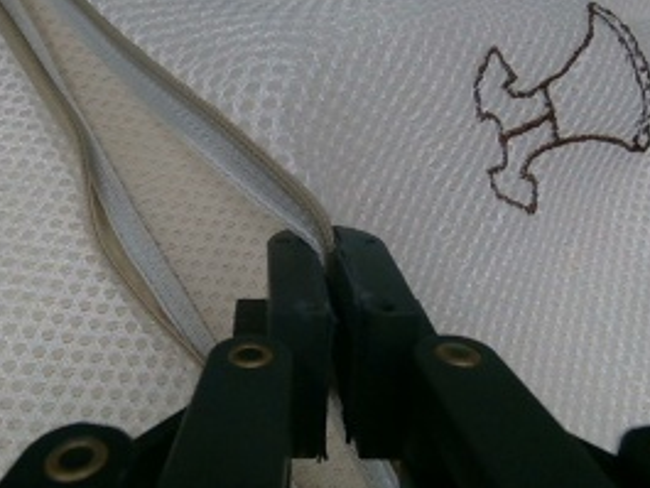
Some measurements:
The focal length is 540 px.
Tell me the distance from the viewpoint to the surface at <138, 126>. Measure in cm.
13.8 centimeters.
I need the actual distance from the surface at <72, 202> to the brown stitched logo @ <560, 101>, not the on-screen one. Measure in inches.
5.5 inches.
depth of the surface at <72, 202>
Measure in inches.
5.2 inches.
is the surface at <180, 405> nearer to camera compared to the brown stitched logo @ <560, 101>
Yes.
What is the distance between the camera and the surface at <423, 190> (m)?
0.143 meters.
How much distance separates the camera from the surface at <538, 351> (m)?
0.149 meters.
